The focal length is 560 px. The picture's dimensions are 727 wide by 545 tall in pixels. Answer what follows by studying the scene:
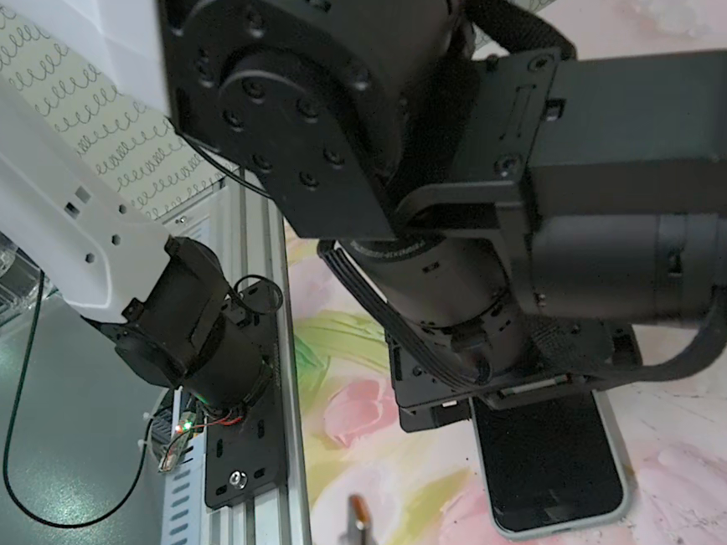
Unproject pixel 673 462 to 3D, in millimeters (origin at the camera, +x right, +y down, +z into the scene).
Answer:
(163, 94, 291)

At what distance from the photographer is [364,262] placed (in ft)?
0.617

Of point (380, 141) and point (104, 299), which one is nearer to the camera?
point (380, 141)

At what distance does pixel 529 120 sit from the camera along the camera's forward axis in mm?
163

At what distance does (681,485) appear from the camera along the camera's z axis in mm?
283

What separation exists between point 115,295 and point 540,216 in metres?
0.272

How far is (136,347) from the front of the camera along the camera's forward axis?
14.77 inches

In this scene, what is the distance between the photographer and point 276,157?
0.152 metres

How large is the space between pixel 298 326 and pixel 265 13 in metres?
0.381

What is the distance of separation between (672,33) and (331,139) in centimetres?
44.7

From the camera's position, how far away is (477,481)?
0.334 metres

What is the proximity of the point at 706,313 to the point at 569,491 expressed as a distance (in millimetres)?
171

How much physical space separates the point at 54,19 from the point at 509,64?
13.0cm

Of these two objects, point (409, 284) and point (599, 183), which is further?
point (409, 284)

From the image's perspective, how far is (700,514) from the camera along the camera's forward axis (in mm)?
271

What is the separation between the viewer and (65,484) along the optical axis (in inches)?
20.37

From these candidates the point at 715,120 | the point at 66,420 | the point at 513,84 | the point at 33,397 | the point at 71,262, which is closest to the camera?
the point at 715,120

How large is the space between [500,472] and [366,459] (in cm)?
10.0

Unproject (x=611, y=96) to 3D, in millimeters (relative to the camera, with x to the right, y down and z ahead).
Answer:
(66, -43, 157)

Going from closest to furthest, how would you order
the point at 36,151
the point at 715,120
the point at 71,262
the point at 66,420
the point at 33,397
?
the point at 715,120 → the point at 36,151 → the point at 71,262 → the point at 66,420 → the point at 33,397

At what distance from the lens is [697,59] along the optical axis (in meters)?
0.153

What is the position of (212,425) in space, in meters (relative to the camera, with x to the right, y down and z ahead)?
(-0.126, 0.120, 0.457)
